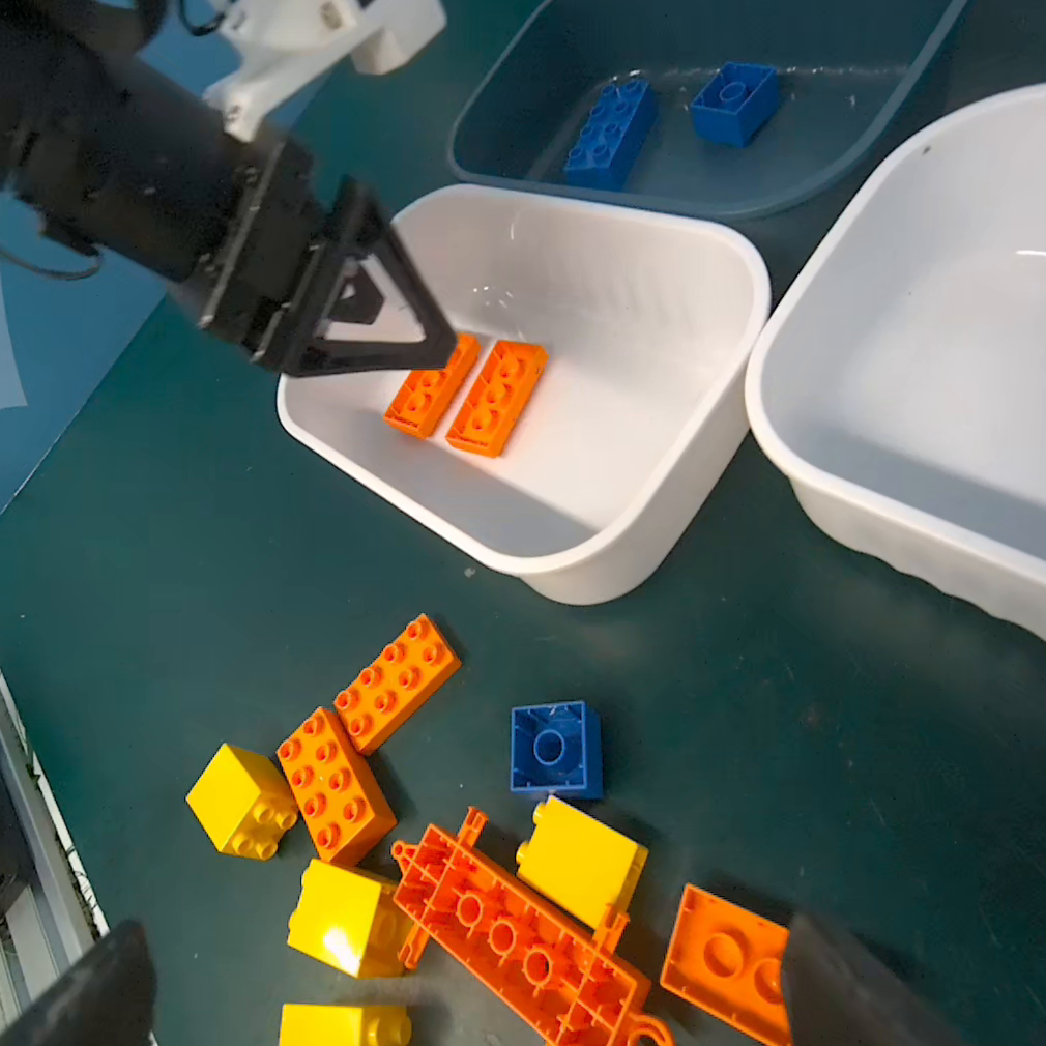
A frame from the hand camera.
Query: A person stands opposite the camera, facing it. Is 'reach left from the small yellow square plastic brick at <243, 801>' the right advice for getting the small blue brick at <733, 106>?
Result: yes
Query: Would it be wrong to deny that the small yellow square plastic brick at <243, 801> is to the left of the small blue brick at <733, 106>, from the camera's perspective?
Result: yes
